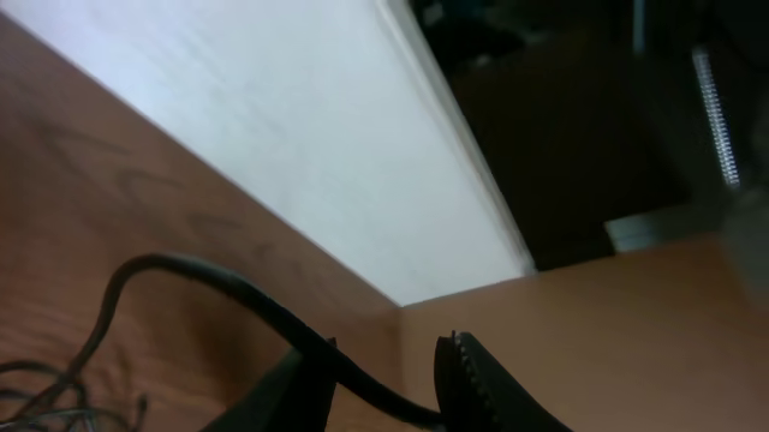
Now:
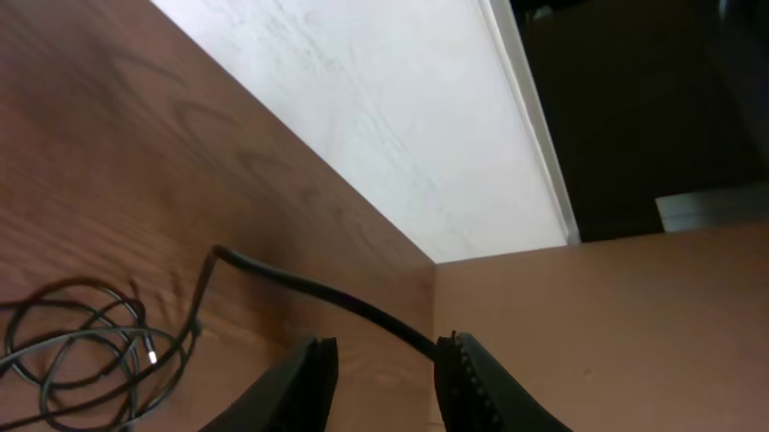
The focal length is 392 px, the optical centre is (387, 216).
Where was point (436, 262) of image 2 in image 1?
[401, 305]
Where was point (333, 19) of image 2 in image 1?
[273, 87]
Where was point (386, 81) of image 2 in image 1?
[329, 138]
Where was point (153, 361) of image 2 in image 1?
out of view
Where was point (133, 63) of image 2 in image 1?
[76, 139]
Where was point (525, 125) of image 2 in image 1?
[465, 169]
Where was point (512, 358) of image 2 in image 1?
hidden
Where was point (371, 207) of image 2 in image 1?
[331, 256]
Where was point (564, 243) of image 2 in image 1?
[521, 274]
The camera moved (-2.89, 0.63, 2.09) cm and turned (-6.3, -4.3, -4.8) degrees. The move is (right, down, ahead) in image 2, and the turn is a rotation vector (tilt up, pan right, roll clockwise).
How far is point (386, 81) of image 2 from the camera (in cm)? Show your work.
Match in image 1: (329, 138)
Lens distortion: small
Corrected for the turn = (329, 138) rotated by (6.3, 4.3, 4.8) degrees = (366, 89)
Disparity in x = 366 - 386 = -20 px
Pixels from centre = 366 - 387 = -21 px
Depth = (focal length * move right - pixels from centre * move ahead) / disparity = (392 * (-2.89) - (-21) * 2.09) / (-20) = (-1132.88 - (-43.89)) / (-20) = -1088.99 / (-20) = 54.4 cm
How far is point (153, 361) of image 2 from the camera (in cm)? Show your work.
Match in image 1: out of view, so can't triangulate
Depth by eye ~ 40.4 cm
